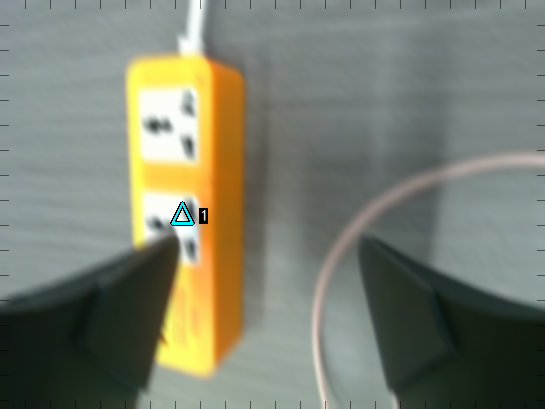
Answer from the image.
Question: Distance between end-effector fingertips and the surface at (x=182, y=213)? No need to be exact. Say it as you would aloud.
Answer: four centimetres

